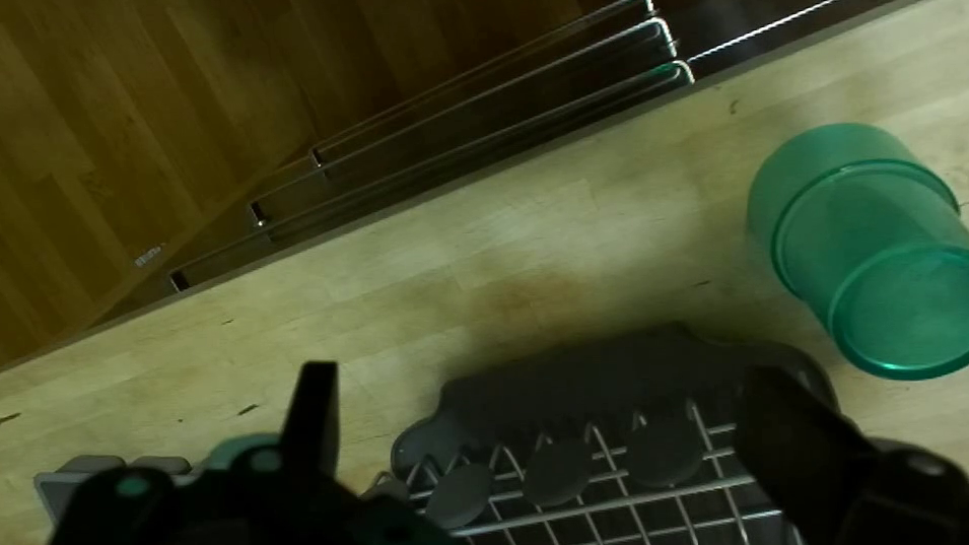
narrower than 35 mm, the cup at 868,247? Reply YES or NO.
NO

